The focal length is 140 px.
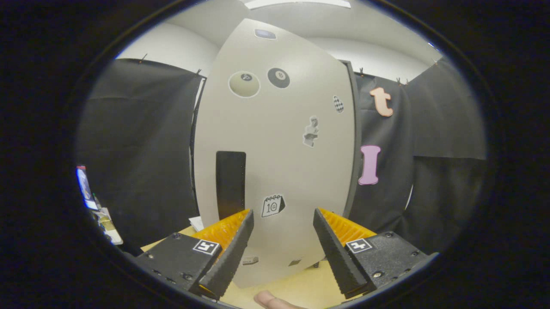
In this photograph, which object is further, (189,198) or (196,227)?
(189,198)

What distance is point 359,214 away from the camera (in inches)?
33.75

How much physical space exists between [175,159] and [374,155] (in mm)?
1454

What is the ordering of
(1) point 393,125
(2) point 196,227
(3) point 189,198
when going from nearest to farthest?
(2) point 196,227 < (1) point 393,125 < (3) point 189,198

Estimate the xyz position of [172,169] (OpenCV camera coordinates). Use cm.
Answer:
(-79.5, 11.9, 80.0)

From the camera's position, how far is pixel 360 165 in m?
0.859

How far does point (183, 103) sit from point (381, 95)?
5.105 feet

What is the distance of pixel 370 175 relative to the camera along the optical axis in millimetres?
830

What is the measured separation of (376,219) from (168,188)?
64.49 inches

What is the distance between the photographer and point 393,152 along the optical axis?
0.739m

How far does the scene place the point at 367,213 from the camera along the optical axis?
0.828 m

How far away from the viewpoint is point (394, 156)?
2.420 feet

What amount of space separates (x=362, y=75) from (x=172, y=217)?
6.529 feet

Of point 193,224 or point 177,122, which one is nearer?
point 193,224

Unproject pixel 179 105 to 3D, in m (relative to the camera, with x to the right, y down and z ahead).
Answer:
(-0.789, -0.456, 0.808)

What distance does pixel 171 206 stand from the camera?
0.744 metres

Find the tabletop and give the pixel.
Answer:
(296, 289)

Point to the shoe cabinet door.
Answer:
(275, 141)

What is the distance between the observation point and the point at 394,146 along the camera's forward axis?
73.0cm
